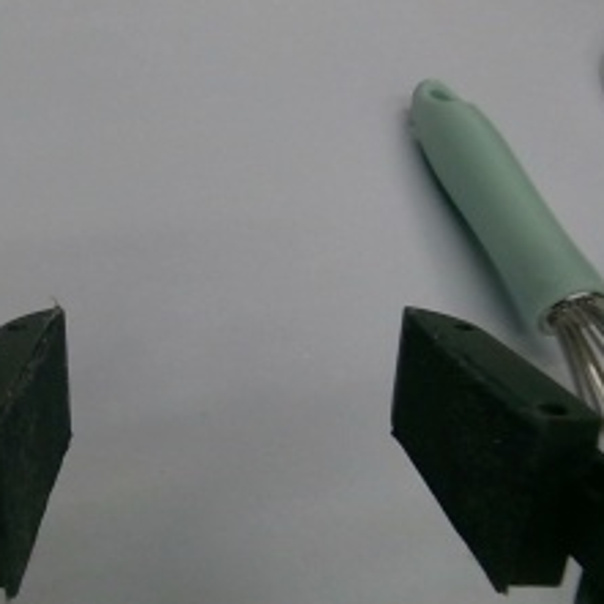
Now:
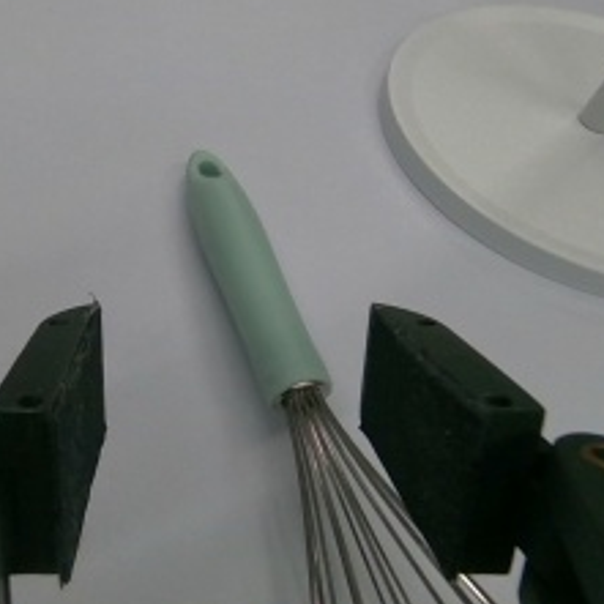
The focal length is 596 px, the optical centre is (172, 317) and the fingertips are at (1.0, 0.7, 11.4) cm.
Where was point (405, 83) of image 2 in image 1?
out of view
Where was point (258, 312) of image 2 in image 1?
[515, 224]
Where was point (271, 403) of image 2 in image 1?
[537, 316]
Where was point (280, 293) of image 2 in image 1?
[538, 209]
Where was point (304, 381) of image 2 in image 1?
[584, 291]
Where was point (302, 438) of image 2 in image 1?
[579, 352]
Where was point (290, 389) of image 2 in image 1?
[563, 301]
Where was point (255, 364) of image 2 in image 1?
[507, 278]
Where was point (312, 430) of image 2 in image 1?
[591, 343]
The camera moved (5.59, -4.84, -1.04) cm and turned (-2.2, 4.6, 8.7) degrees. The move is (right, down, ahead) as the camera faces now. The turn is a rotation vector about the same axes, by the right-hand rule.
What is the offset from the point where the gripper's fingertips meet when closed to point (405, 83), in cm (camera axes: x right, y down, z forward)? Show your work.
Match in image 1: out of view, so can't triangulate
Depth ≈ 30.1 cm
Right of the camera ≈ 11.9 cm
Down from the camera ≈ -11.9 cm
From the fingertips = (right, down, depth) − fingertips = (11.9, -11.9, 30.1) − (1.0, 0.7, 11.4) = (10.9, -12.6, 18.7) cm
Would closing now pinch that exact spot? no
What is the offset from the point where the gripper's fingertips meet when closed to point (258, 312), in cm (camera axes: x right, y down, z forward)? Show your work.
Match in image 1: (515, 224)
Lens distortion: small
Corrected for the turn = (515, 224) rotated by (2.2, -4.6, -8.7) degrees = (438, 159)
Parallax in x = 438 − 258 = 180 px
Pixels from centre = 438 − 172 = 266 px
Depth = (focal length × move right − pixels from centre × move ahead) / parallax = (596 × 5.59 − 266 × (-1.04)) / 180 = (3331.64 − (-276.64)) / 180 = 3608.28 / 180 = 20.0 cm
Right of the camera = (x − centre x) × depth / focal length = (258 − 172) × 20.0 / 596 = 2.9 cm
Down from the camera = (y − centre y) × depth / focal length = (312 − 317) × 20.0 / 596 = -0.2 cm
From the fingertips = (right, down, depth) − fingertips = (2.9, -0.2, 20.0) − (1.0, 0.7, 11.4) = (1.9, -0.9, 8.6) cm
Would closing now pinch that exact spot? no
